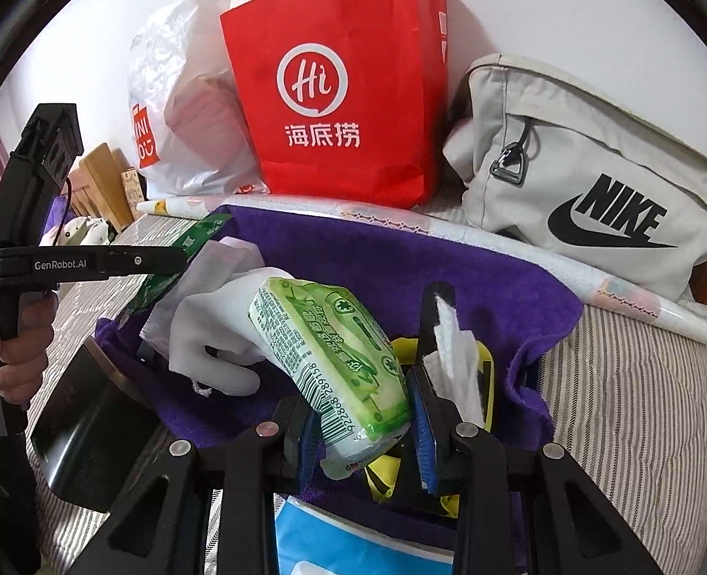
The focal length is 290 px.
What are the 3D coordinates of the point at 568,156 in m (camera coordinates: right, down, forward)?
(0.175, -0.111, 0.176)

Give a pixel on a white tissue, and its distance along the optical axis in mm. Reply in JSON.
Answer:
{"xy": [452, 351], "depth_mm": 133}

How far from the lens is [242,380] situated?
170 millimetres

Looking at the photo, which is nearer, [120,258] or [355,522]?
[355,522]

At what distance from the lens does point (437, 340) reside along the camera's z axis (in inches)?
5.47

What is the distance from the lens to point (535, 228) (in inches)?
8.71

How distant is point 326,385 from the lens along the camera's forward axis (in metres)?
0.098

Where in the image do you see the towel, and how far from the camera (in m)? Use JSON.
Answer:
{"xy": [361, 256], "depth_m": 0.258}

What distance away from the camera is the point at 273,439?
0.074m

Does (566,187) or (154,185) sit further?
(154,185)

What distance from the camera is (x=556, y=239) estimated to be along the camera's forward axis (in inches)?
8.40

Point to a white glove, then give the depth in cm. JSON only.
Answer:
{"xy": [219, 337], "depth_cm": 15.8}

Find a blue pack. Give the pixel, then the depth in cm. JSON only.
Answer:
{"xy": [361, 537], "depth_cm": 8.3}

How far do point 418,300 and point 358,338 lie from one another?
0.121 metres

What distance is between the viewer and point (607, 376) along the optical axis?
162 millimetres

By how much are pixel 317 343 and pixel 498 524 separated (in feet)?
0.279

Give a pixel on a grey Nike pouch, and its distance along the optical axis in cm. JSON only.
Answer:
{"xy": [599, 180], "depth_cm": 16.6}

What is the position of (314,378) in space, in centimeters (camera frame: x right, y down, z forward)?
(-1.4, 3.3, 10.2)

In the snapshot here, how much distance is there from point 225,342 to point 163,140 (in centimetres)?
32.5

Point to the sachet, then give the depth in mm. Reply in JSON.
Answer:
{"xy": [204, 232], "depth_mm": 204}

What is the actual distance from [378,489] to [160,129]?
446mm

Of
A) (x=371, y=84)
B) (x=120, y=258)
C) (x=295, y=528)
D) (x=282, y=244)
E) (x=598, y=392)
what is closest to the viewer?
(x=295, y=528)

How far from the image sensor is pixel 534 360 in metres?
0.149
